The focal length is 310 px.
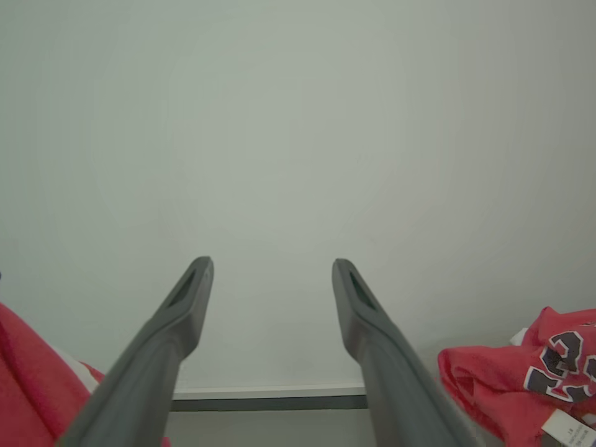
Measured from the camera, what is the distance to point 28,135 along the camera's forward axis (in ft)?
2.043

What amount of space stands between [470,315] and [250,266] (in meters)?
0.488

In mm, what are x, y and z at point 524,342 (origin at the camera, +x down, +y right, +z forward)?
(133, 253, 337)

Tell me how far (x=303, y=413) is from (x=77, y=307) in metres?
0.630

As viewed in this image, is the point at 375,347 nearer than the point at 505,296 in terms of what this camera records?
Yes

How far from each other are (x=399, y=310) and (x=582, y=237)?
375 mm

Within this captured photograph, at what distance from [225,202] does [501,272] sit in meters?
0.586

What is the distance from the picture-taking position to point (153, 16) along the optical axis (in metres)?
0.569

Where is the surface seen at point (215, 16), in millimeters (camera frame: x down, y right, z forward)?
(-378, -153, 565)

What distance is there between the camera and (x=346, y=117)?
58.8 centimetres

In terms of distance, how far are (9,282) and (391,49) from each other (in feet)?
3.340

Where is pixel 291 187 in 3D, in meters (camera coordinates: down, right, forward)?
(-0.071, -0.015, 0.620)

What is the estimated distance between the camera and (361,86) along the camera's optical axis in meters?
0.576

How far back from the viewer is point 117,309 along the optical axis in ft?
2.278

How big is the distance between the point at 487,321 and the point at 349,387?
0.340 metres

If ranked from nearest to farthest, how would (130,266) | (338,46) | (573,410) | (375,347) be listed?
(375,347)
(573,410)
(338,46)
(130,266)

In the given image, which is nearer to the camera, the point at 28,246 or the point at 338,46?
the point at 338,46

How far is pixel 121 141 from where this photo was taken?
61.8 centimetres

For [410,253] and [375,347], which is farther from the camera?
[410,253]

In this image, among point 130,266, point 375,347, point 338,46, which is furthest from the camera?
point 130,266

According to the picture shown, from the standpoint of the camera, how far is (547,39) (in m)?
0.539

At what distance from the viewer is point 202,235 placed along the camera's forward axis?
649mm

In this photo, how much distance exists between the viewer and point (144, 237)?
65.6 centimetres
